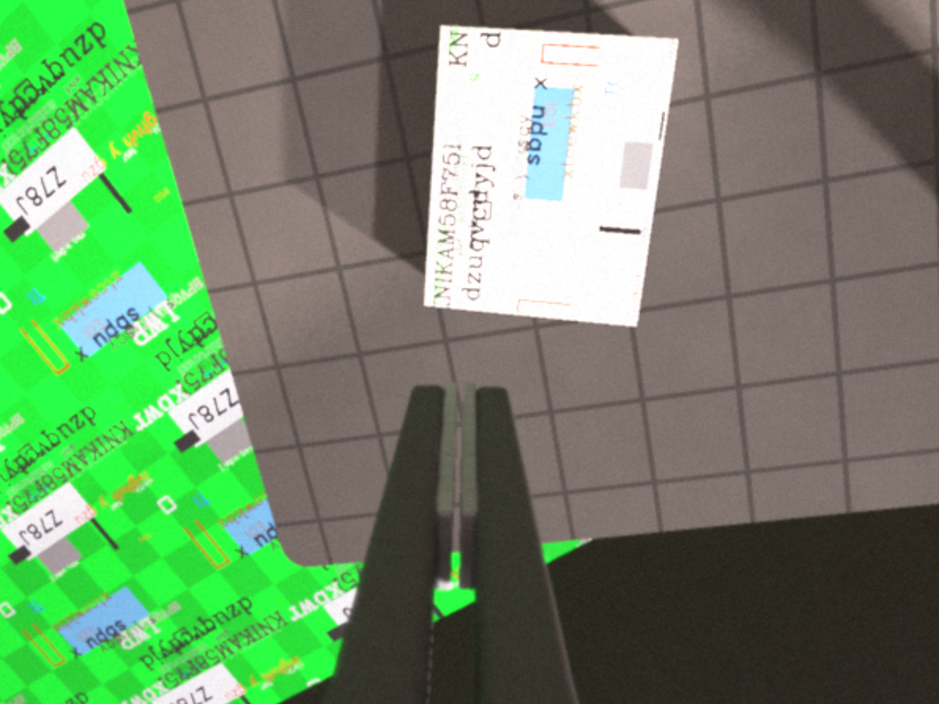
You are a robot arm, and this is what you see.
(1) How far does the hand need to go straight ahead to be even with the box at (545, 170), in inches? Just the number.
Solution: 8.0
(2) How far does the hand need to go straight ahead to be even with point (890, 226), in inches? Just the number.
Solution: 8.9
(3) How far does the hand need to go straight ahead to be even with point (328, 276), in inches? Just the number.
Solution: 10.0
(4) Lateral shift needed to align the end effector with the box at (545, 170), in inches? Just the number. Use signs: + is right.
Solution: 1.6
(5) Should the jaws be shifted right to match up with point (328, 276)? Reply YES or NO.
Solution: NO
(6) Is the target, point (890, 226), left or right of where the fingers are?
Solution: right
